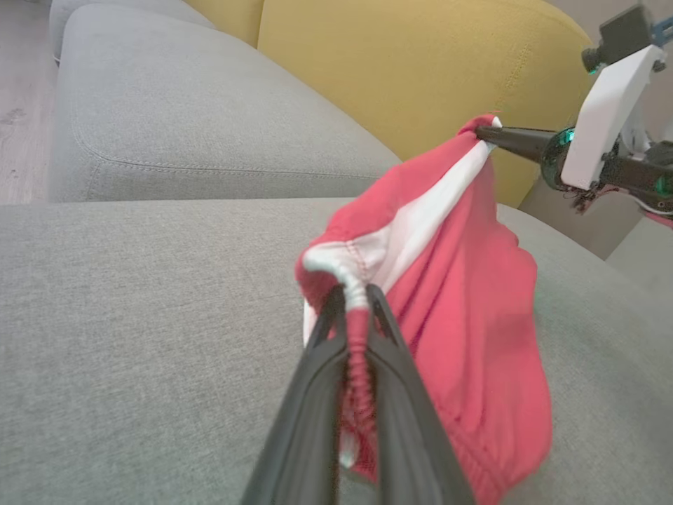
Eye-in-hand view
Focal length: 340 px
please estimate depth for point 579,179 0.217 meters
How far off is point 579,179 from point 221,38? 1.161 meters
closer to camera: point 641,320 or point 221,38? point 641,320
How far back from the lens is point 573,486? 0.164 meters
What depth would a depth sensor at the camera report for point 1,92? 1.149 meters
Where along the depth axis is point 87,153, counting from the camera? 0.401 meters
